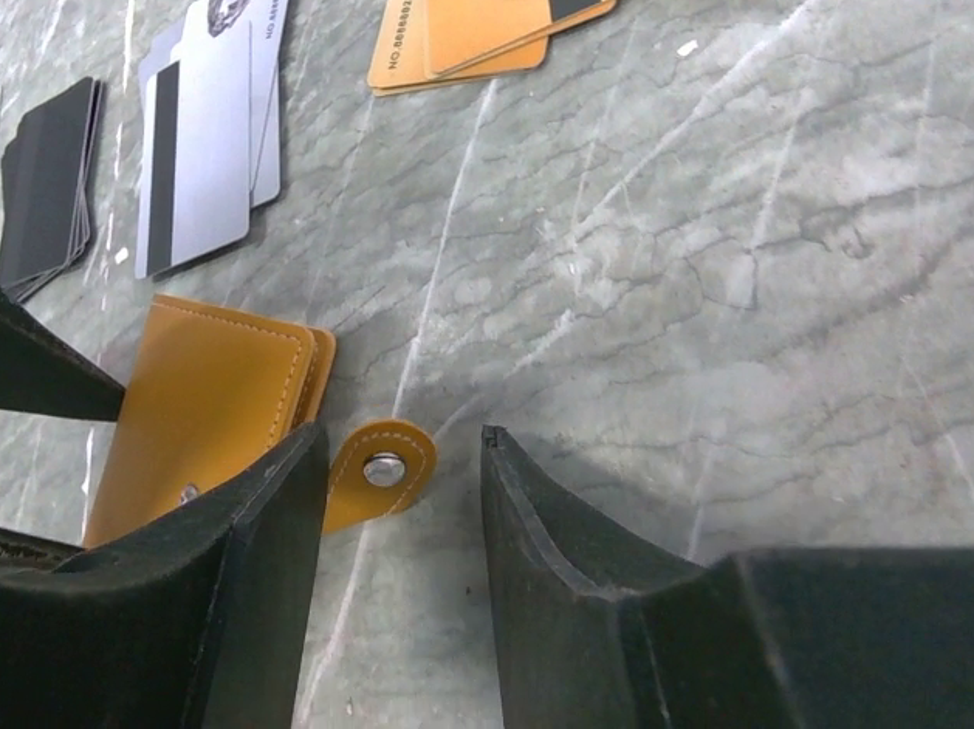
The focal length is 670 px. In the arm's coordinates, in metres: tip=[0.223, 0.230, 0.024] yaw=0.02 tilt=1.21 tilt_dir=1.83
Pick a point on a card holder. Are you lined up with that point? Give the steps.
Card holder: pixel (231, 369)
Where the gripper would land if lowered vertically: (420, 442)
Error right in the picture ~ -0.051 m
Error up in the picture ~ 0.022 m
Picture right, in the arm's axes = (cos(yaw), sin(yaw)) = (cos(0.02), sin(0.02)) = (1.000, 0.020)
Picture up, in the arm's axes = (-sin(yaw), cos(yaw)) = (-0.020, 1.000)
Move = error right * picture right + error up * picture up = -0.051 * (1.000, 0.020) + 0.022 * (-0.020, 1.000) = (-0.051, 0.021) m
Goal = tip + move = (0.223, 0.230) + (-0.051, 0.021) = (0.172, 0.251) m
Length of the move = sqrt((-0.051)**2 + 0.021**2) = 0.055 m
Lined up (within 0.02 m)? 0.055 >= 0.02, so no
